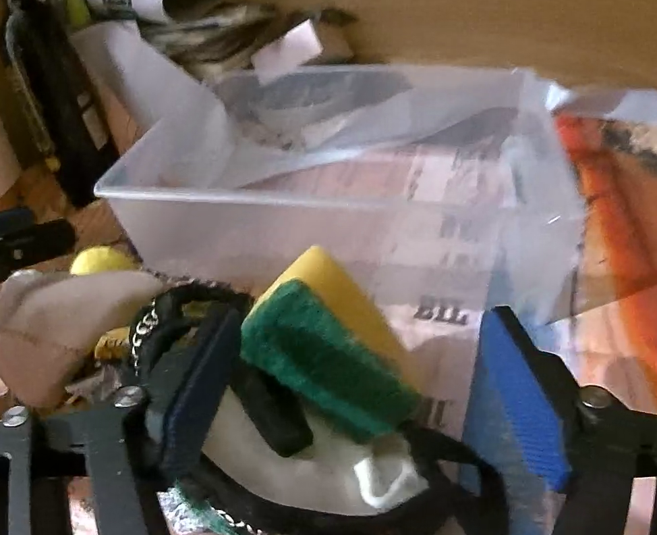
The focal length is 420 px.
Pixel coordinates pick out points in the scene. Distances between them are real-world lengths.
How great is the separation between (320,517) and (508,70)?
0.282 m

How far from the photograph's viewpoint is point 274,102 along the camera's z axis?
0.333 m

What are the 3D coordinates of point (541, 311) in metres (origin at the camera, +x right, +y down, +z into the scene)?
(0.108, 0.025, 0.193)

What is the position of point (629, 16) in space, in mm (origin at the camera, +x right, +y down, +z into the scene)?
(255, -205, 235)

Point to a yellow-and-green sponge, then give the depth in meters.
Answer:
(330, 344), 0.130 meters

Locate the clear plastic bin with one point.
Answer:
[344, 195]

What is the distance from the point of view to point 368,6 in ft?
1.112

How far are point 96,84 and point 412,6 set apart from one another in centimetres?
30.5

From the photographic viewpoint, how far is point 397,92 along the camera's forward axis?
0.289m

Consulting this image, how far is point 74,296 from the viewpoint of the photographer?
6.38 inches

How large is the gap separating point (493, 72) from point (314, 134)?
15.8cm

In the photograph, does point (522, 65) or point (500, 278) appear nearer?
point (500, 278)

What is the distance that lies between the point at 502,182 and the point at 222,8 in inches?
12.55

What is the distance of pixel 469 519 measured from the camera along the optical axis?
109mm

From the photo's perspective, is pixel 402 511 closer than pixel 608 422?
No

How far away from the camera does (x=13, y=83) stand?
0.895ft

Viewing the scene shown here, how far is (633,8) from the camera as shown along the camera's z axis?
22.8 centimetres

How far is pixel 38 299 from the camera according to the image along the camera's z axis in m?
0.153

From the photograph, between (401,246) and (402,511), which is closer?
(402,511)

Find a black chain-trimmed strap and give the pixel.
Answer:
(303, 519)
